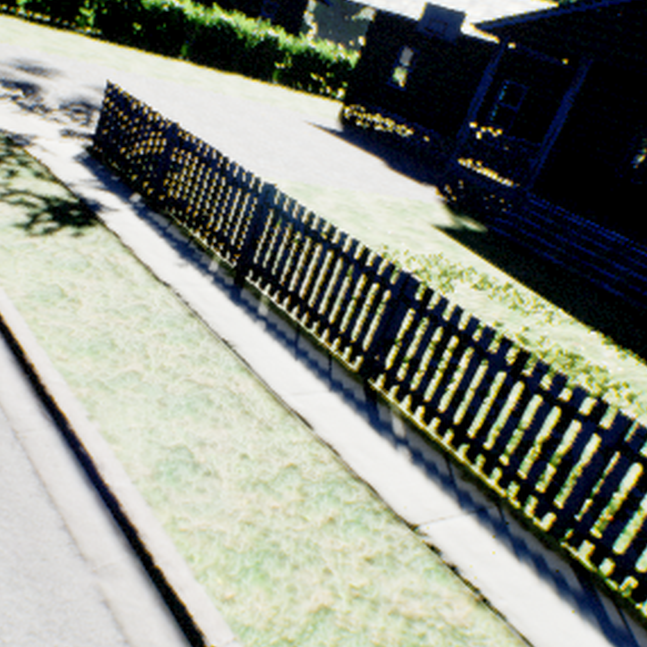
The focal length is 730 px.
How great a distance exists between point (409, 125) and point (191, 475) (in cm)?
2491

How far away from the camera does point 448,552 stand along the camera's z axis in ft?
18.4

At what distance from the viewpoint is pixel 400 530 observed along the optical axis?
5626 millimetres

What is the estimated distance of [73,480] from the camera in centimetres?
488

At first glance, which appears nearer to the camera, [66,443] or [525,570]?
[66,443]

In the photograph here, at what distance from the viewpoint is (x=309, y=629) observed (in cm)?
437

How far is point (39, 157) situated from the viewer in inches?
425

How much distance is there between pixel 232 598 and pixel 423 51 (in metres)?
26.4

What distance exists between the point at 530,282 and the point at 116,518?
38.9 feet

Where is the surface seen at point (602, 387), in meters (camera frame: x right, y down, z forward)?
(3.77, 0.85, 10.57)

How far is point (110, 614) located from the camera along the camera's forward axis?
13.2ft

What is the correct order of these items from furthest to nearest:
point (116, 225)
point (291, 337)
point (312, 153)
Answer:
point (312, 153)
point (116, 225)
point (291, 337)

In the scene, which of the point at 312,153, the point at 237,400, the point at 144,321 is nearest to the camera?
the point at 237,400

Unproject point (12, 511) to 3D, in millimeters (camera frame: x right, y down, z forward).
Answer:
(-1962, 1178, 4400)

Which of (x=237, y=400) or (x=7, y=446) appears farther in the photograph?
(x=237, y=400)

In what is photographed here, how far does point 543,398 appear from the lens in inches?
257

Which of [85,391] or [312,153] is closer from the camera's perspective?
[85,391]

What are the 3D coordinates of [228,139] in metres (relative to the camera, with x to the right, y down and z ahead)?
(-2.47, -4.66, 18.00)

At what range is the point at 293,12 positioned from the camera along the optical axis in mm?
41243

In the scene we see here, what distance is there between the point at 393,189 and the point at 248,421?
14.2 m

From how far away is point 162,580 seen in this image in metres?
4.33

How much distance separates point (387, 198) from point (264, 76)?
22.3 m

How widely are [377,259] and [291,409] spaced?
207cm
